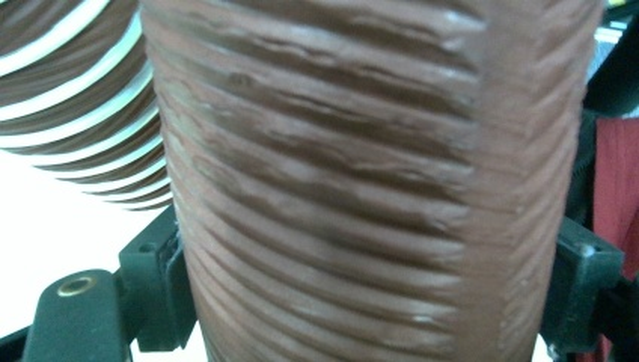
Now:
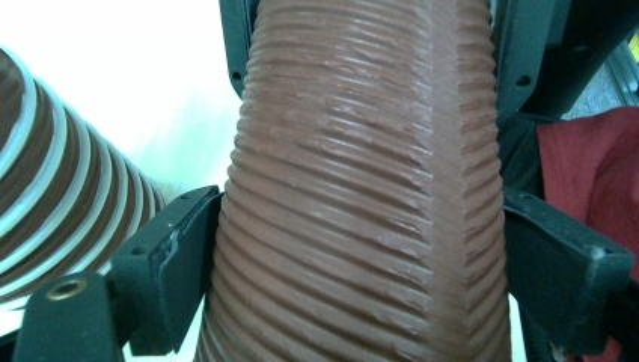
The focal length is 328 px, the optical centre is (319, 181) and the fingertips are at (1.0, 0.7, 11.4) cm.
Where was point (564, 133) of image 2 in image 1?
[627, 128]
